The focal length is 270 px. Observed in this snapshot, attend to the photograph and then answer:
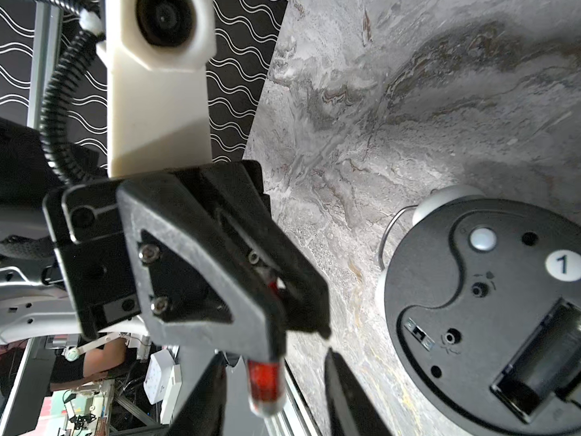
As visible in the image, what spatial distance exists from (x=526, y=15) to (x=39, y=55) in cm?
65.7

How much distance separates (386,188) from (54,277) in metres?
0.31

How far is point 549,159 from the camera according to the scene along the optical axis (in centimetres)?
18.0

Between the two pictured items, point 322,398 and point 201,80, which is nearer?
point 201,80

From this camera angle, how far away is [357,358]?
282 mm

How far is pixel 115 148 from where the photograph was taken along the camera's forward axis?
105mm

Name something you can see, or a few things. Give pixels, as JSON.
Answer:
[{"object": "battery", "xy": [266, 386]}]

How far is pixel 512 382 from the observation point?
0.14 metres

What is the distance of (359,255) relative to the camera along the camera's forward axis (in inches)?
11.78

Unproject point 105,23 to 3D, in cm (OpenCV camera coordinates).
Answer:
(-6.7, -6.5, 9.4)

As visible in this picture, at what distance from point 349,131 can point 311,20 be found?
248 millimetres

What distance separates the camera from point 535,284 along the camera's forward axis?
13.7 centimetres

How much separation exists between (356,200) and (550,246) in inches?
7.40

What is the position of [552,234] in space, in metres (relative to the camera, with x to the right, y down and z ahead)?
(0.124, 0.007, 0.134)

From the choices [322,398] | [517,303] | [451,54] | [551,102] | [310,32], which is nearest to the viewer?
[517,303]

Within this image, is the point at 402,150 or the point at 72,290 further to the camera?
the point at 402,150

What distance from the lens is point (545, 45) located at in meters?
0.19

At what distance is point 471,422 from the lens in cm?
14.8
